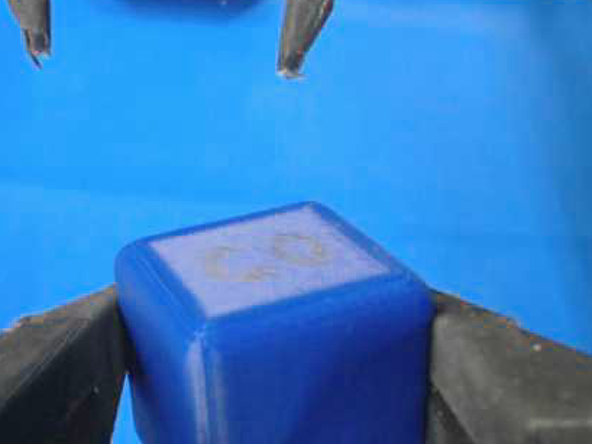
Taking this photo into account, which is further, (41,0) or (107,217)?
(107,217)

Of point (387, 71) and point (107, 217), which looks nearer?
point (107, 217)

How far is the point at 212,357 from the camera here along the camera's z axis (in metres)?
0.126

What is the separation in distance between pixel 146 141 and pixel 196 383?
0.467 m

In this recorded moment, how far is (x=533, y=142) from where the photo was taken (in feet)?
2.064

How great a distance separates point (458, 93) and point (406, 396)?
522mm

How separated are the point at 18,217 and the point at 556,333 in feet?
1.030

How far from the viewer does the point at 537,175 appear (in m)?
0.612

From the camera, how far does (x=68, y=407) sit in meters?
0.118

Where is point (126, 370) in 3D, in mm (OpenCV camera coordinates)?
(-27, 24, 150)

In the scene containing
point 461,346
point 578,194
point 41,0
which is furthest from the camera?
point 578,194

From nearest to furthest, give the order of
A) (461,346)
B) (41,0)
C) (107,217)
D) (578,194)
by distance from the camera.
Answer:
(461,346) < (41,0) < (107,217) < (578,194)

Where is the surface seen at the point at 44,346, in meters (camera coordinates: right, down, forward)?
(-0.031, 0.016, 0.116)

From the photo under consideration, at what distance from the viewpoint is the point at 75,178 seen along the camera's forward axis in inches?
21.82

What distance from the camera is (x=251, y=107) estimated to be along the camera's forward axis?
61.3cm

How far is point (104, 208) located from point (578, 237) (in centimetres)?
28.9

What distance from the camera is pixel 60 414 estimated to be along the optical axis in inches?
4.48

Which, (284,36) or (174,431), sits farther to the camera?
(284,36)

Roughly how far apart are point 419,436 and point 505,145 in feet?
1.630

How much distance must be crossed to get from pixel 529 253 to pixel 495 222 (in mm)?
29

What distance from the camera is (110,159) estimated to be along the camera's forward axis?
22.39 inches

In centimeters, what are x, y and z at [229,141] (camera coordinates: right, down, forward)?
(-4.2, -5.1, 59.3)

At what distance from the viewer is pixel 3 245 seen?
516 millimetres
